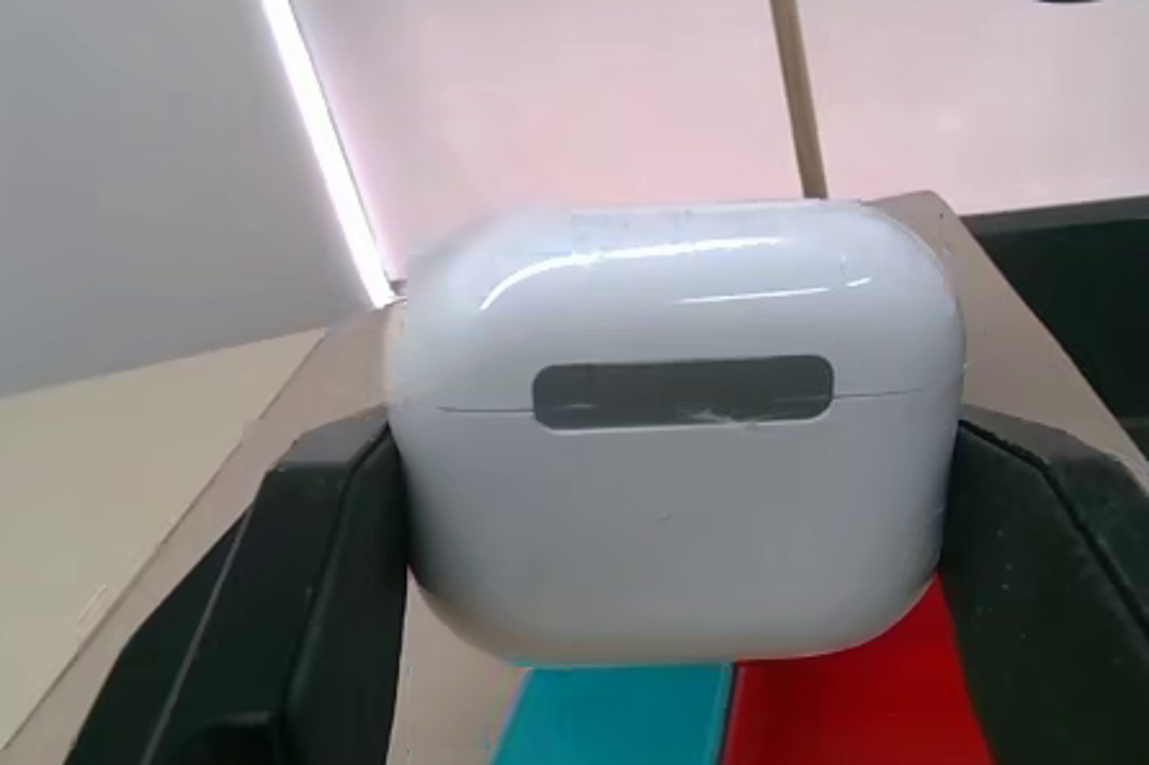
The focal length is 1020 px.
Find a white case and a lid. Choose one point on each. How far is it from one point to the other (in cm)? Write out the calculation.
White case: at (740, 372), depth ≈ 8.4 cm
Lid: at (833, 282), depth ≈ 8.3 cm
Gap in the image plane ≈ 1.0 cm
Depth gap = 8.4 - 8.3 = 0.1 cm
Straight-line distance = √(gap in the image plane² + depth gap²) = √(1.0² + 0.1²) = 1.0 cm
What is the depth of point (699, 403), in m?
0.09
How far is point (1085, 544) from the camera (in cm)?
7.0
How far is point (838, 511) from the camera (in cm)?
8.8
